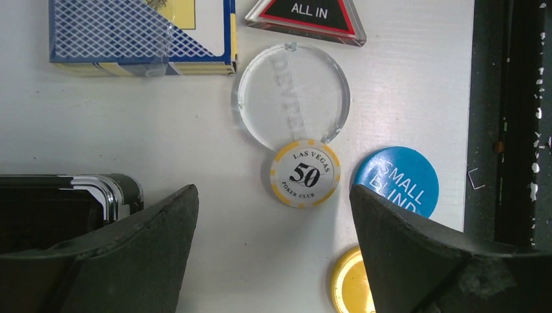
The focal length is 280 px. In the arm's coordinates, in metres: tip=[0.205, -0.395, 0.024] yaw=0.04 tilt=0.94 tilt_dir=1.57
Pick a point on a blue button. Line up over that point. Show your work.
Blue button: at (396, 172)
Spot straight below the gripper: (274, 189)
Error right in the image ≈ 0.071 m
Error up in the image ≈ 0.010 m
Image right, in the arm's axes = (cos(yaw), sin(yaw)) = (cos(0.04), sin(0.04)) = (0.999, 0.040)
Image up, in the arm's axes = (-sin(yaw), cos(yaw)) = (-0.040, 0.999)
Move = error right * image right + error up * image up = 0.071 * (0.999, 0.040) + 0.010 * (-0.040, 0.999) = (0.071, 0.013) m
New position = tip + move = (0.205, -0.395) + (0.071, 0.013) = (0.276, -0.382) m
Distance to move = sqrt(0.071^2 + 0.013^2) = 0.072 m
Lined up to begin with (within 0.02 m)? 0.072 >= 0.02, so no
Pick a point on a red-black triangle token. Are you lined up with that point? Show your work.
Red-black triangle token: at (323, 14)
Spot straight below the gripper: (274, 189)
Error right in the image ≈ 0.029 m
Error up in the image ≈ 0.100 m
Image right, in the arm's axes = (cos(yaw), sin(yaw)) = (cos(0.04), sin(0.04)) = (0.999, 0.040)
Image up, in the arm's axes = (-sin(yaw), cos(yaw)) = (-0.040, 0.999)
Move = error right * image right + error up * image up = 0.029 * (0.999, 0.040) + 0.100 * (-0.040, 0.999) = (0.025, 0.101) m
New position = tip + move = (0.205, -0.395) + (0.025, 0.101) = (0.230, -0.294) m
Distance to move = sqrt(0.025^2 + 0.101^2) = 0.104 m
Lined up (within 0.02 m)? 0.104 >= 0.02, so no
